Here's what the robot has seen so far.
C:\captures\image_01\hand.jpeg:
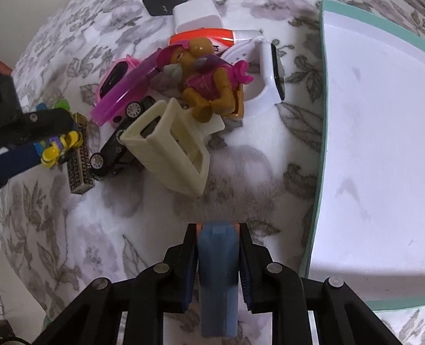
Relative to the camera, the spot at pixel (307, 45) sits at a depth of 14 cm.
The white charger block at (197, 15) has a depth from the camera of 14 cm.
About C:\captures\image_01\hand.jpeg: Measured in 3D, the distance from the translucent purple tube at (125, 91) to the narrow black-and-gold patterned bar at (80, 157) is 7 cm.
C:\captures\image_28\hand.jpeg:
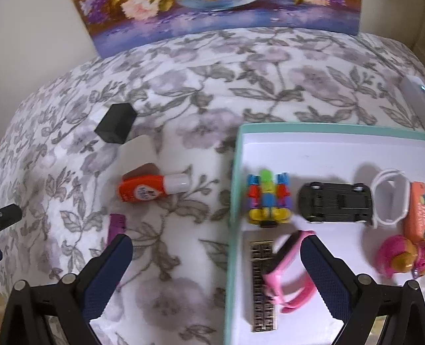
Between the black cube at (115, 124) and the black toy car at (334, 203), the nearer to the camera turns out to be the black toy car.
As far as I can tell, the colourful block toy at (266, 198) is 15 cm from the camera.
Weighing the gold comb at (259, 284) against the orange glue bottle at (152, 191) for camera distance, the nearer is the gold comb.
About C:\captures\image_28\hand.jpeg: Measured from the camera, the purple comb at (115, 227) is 20 cm away.
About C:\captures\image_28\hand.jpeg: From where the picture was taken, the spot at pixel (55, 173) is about 26 cm away.
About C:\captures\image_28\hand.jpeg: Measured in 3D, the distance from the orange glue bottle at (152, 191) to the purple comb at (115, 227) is 6 cm.
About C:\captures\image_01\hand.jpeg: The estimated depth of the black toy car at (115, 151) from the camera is 12 cm.
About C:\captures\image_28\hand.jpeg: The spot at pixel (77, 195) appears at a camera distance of 23 cm.
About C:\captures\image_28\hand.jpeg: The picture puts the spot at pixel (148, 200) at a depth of 21 cm.
